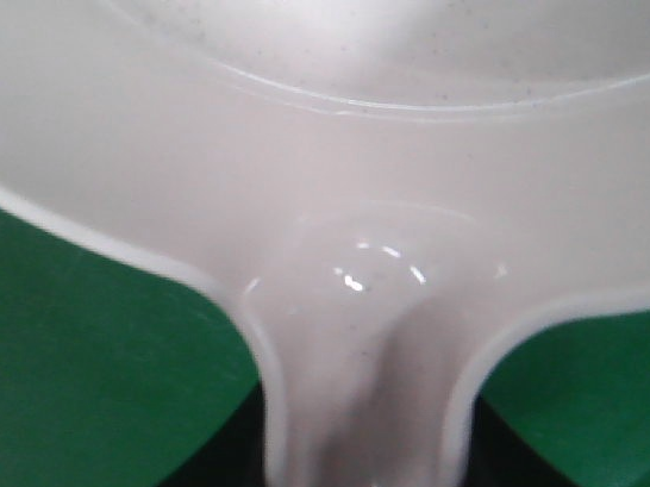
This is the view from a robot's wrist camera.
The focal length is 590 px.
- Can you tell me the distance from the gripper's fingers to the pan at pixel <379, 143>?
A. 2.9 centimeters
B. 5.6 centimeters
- B
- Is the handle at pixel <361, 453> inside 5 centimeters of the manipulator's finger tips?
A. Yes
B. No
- A
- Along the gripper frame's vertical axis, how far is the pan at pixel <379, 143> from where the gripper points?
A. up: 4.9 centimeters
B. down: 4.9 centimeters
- A
